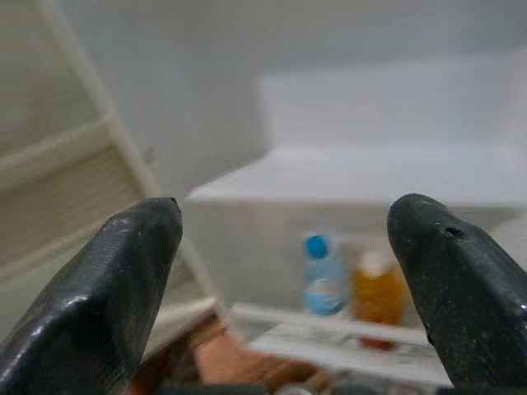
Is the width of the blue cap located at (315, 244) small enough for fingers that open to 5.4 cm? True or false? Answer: true
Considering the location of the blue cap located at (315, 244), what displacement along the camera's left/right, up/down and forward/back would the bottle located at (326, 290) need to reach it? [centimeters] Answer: left by 1.6 cm, up by 6.0 cm, back by 1.7 cm
